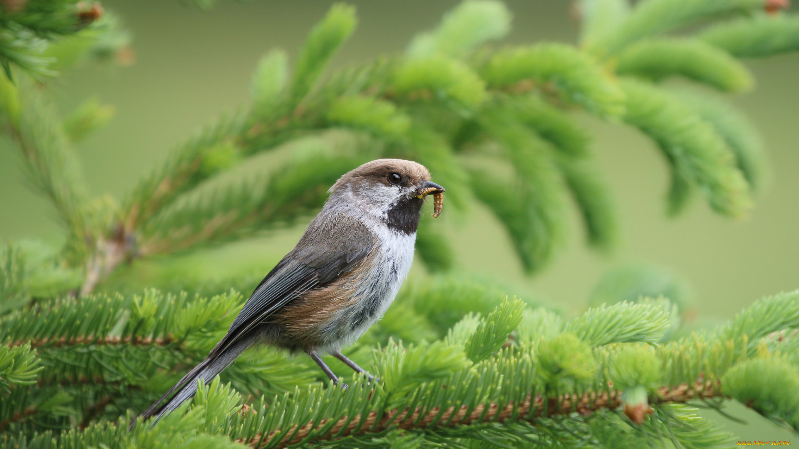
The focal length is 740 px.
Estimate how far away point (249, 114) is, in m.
0.267
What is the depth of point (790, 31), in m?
0.296
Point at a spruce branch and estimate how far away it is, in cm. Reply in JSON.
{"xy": [685, 63], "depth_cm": 28.7}
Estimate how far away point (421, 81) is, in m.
0.256
